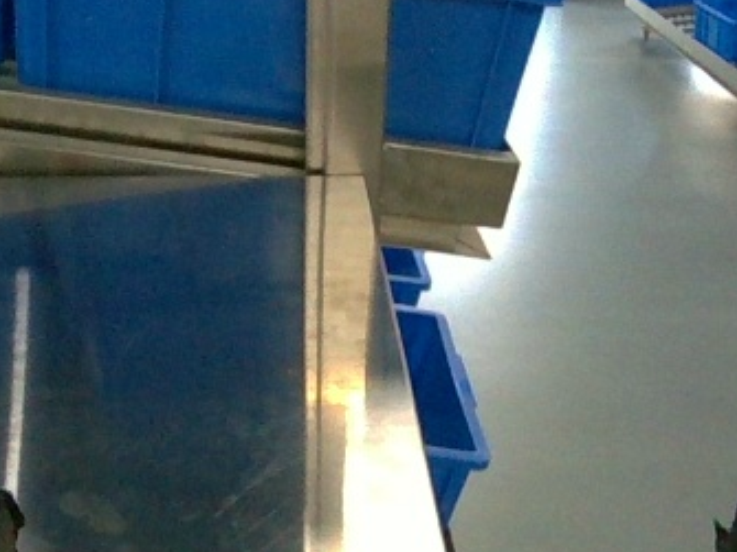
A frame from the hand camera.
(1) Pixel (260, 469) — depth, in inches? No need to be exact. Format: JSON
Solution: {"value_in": 16}
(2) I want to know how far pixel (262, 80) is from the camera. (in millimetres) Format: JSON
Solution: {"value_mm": 799}
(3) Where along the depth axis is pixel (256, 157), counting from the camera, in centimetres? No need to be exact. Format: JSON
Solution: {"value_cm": 79}
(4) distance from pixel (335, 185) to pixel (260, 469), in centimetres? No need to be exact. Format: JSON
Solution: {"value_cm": 37}
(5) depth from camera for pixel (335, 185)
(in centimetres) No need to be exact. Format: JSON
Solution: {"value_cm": 74}
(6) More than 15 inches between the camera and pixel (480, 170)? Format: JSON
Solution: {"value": true}
